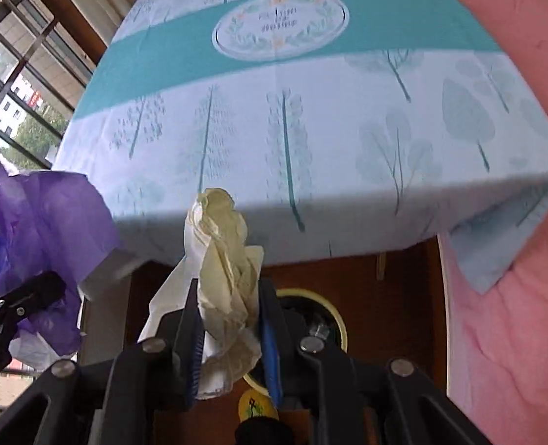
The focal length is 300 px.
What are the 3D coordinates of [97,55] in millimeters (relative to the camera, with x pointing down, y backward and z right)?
(-577, -785, -587)

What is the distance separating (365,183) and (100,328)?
832 mm

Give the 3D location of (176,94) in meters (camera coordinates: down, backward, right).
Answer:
(-0.157, -0.332, -0.116)

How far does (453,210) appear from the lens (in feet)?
0.792

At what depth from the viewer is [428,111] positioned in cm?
24.5

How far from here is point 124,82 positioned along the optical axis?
1.242ft

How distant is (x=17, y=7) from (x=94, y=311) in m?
0.954

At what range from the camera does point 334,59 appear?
296mm

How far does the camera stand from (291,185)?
0.247 metres

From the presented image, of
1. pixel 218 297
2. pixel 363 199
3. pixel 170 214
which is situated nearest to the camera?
pixel 218 297

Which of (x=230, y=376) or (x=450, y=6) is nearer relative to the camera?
(x=230, y=376)

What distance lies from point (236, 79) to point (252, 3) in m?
0.201

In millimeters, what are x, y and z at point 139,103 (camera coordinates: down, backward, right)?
(-157, -345, -173)

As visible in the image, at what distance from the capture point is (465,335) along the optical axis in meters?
0.376

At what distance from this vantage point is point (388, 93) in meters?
0.262

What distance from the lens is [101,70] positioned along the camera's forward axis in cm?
42.2

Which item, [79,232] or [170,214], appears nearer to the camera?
[79,232]

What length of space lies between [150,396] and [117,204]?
265mm

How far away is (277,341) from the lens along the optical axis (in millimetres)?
85

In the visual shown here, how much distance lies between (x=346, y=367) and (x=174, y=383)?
0.045 m

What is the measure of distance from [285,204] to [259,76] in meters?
0.164

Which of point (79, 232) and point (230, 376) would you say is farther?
point (79, 232)

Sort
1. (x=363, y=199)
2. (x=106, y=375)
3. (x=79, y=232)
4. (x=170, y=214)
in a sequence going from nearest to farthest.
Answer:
(x=106, y=375) < (x=79, y=232) < (x=363, y=199) < (x=170, y=214)
